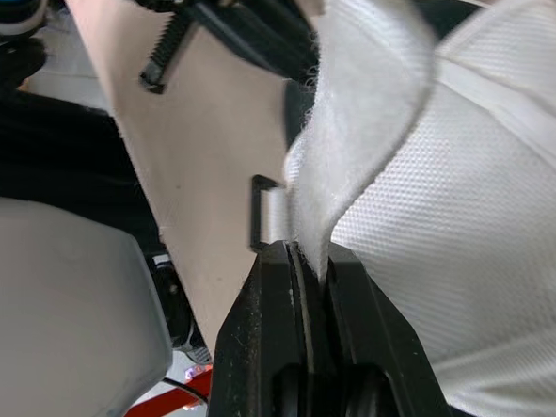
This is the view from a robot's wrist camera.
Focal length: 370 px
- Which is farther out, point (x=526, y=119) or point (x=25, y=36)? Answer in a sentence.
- Point (x=25, y=36) is further away.
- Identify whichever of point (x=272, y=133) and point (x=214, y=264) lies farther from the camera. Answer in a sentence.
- Point (x=214, y=264), it's more distant.
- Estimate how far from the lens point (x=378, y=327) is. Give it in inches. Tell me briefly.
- Somewhere near 2.4 inches.
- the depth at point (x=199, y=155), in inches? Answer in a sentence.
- The depth is 9.9 inches.
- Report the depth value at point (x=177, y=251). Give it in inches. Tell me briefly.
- Looks like 10.7 inches.
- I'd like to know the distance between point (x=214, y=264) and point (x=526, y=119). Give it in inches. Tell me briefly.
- Looks like 7.3 inches.
